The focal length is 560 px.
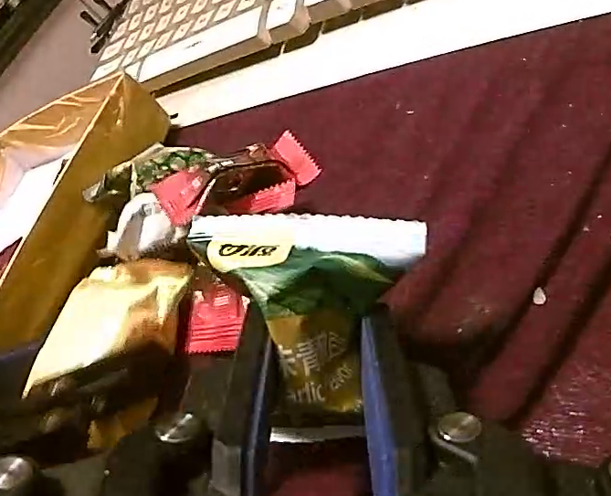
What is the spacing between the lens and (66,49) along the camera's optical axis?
1.07 metres

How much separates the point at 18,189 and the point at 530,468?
45.1 centimetres

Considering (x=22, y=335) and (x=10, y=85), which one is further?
(x=10, y=85)

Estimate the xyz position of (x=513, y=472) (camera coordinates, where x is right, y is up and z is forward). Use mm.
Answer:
(29, -33, 72)

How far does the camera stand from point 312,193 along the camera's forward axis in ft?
0.67

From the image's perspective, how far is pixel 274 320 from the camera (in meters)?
0.11

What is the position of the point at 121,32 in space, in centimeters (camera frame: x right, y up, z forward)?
(-13.5, 15.4, 37.4)

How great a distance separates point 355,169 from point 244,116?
9.3cm

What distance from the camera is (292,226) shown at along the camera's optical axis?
4.65 inches

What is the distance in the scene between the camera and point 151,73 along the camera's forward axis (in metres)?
0.32

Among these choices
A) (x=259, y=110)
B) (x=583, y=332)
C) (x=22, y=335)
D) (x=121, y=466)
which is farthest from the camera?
(x=259, y=110)

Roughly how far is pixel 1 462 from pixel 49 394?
77 millimetres

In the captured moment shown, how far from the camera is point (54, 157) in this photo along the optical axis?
40.1 cm

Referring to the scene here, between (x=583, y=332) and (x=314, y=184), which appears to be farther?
(x=314, y=184)

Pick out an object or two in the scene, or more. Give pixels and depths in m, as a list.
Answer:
- green snack packet (315, 307): 0.115 m

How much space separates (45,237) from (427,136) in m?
0.17

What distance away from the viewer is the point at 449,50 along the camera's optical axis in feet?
0.66

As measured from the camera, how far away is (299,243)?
116mm
